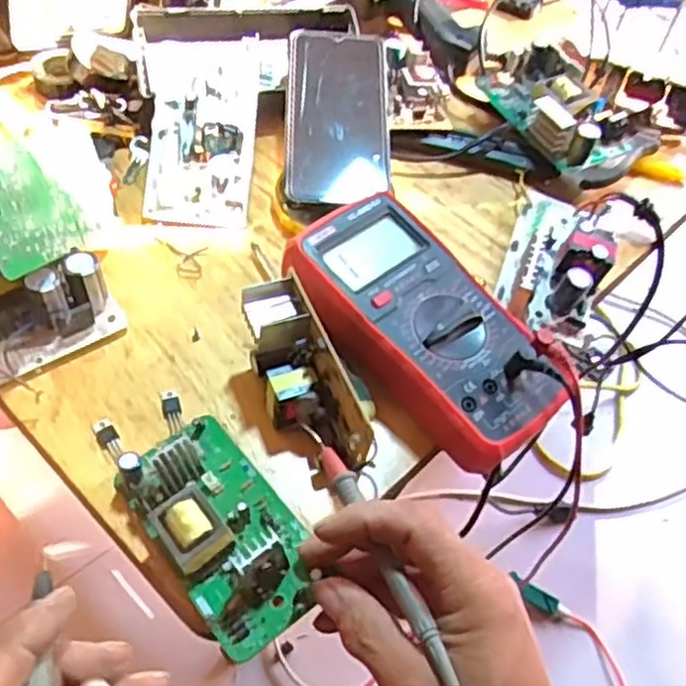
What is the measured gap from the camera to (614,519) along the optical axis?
1007 millimetres

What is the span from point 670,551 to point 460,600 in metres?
0.790

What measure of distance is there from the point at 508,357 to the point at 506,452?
0.060 meters

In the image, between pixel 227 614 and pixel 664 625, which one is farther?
pixel 664 625

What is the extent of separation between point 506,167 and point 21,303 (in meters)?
0.368

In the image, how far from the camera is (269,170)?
0.564 m

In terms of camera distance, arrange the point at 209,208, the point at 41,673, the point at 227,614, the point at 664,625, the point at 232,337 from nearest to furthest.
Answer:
the point at 41,673 → the point at 227,614 → the point at 232,337 → the point at 209,208 → the point at 664,625

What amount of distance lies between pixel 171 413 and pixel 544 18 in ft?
1.767

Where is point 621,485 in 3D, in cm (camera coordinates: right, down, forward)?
(39.8, 20.3, 104.1)

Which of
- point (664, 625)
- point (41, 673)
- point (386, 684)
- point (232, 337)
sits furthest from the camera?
point (664, 625)

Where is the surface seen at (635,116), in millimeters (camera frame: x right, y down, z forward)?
(250, -194, 623)

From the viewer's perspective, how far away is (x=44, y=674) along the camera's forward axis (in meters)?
0.276

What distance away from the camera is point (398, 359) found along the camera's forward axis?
420 mm

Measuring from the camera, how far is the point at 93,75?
56.7 cm

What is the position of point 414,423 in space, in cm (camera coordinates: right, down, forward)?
(4.3, 4.8, 43.3)

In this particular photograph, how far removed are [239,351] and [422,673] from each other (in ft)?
0.746

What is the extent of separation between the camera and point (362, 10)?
2.138 ft

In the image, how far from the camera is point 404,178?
0.567m

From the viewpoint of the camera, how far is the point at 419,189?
0.560 m

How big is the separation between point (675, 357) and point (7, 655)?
3.166ft

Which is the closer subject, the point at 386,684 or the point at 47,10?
the point at 386,684

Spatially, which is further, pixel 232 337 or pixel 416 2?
pixel 416 2

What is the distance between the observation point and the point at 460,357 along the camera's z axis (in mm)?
425
